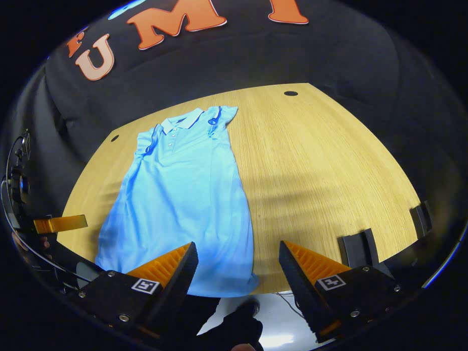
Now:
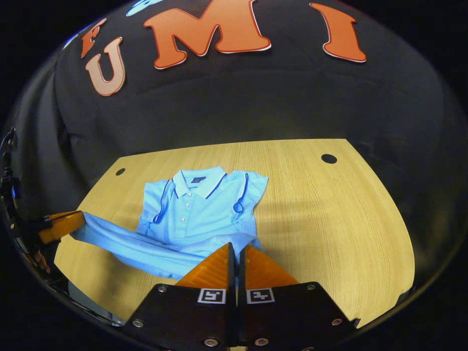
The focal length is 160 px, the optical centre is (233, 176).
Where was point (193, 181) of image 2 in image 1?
[177, 121]
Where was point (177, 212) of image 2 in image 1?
[165, 142]
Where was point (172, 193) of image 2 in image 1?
[160, 132]
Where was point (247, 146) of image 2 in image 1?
[220, 96]
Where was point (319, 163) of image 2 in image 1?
[282, 96]
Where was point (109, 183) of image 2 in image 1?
[105, 149]
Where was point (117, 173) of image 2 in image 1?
[111, 140]
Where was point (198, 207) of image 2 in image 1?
[182, 135]
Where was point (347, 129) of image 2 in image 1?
[307, 74]
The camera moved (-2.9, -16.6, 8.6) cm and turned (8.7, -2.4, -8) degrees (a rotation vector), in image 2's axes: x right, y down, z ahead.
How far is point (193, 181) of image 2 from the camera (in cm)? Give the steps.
Same point in image 1: (177, 121)
Lens distortion: too large to triangulate
Depth by eye ≈ 44.4 cm
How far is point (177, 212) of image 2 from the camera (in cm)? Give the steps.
Same point in image 1: (165, 142)
Lens distortion: too large to triangulate
Depth by eye ≈ 35.8 cm
